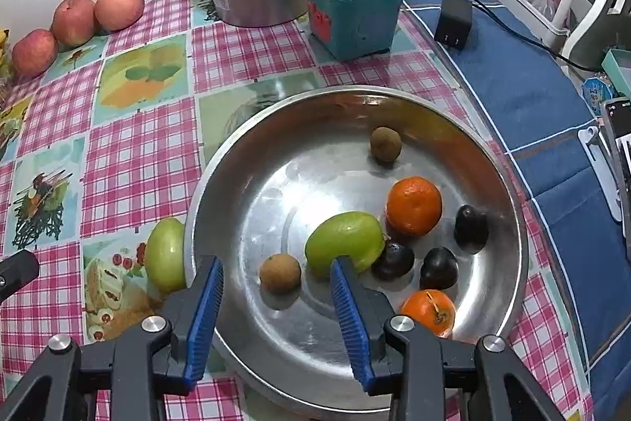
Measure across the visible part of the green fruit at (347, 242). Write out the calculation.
Actual span ≈ 4.9 cm
Edges: (305, 250), (384, 236)
Apparent span = √((384 − 305)² + (250 − 236)²) = 80 px
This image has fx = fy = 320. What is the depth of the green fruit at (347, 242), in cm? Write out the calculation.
Depth = focal length × actual span ÷ apparent span = 320 × 4.9 ÷ 80 = 19.6 cm
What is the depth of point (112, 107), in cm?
30.8
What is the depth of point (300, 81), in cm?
29.2
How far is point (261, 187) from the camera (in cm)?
24.3
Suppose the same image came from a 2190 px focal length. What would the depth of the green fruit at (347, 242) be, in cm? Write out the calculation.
Depth = focal length × actual span ÷ apparent span = 2190 × 4.9 ÷ 80 = 134.1 cm
